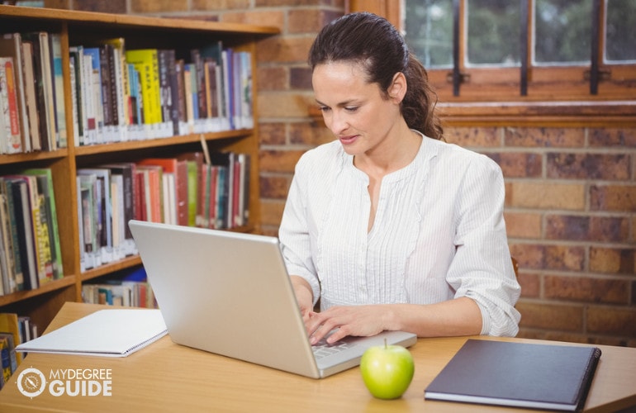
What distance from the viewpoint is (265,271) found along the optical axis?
1.16 m

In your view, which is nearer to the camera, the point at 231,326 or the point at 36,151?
the point at 231,326

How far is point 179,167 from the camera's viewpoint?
2.71 metres

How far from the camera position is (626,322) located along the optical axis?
258 cm

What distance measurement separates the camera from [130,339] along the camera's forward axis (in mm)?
1470

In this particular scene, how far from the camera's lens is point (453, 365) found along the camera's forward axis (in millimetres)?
1273

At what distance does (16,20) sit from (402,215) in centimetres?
117

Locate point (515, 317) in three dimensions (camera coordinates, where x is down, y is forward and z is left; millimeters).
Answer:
(230, 1621, -409)

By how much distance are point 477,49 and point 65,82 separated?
4.67 ft

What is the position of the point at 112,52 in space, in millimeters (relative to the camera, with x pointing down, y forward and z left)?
(-473, 2406, 631)

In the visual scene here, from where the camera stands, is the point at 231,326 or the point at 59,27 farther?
the point at 59,27

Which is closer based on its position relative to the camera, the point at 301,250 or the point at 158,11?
the point at 301,250

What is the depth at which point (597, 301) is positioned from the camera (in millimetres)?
2611

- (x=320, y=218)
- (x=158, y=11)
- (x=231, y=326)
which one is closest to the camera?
(x=231, y=326)

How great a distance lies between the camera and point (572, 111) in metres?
2.53

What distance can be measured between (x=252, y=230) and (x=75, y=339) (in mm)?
1636

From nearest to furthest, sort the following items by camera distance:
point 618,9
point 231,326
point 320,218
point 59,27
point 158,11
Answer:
point 231,326
point 320,218
point 59,27
point 618,9
point 158,11

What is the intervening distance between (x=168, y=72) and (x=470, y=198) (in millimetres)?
1330

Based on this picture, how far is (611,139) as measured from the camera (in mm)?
2518

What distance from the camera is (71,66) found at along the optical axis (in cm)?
222

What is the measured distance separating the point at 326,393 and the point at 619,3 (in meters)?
1.93

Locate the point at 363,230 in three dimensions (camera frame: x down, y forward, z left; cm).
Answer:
(6, 178, -10)

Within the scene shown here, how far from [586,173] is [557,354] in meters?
1.39
